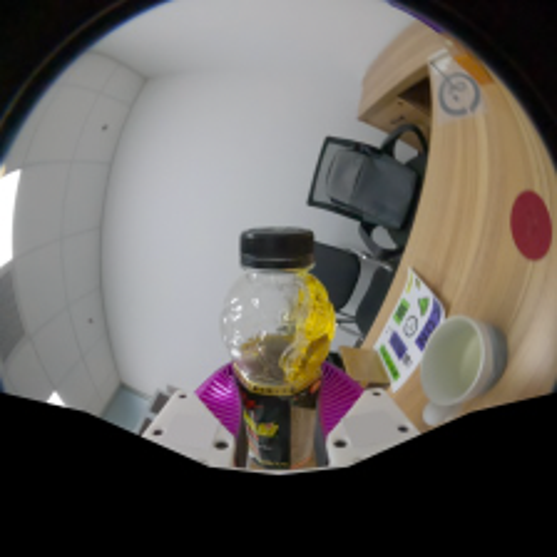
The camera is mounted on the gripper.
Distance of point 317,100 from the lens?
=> It's roughly 1.12 metres from the lens.
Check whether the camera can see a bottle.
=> Yes.
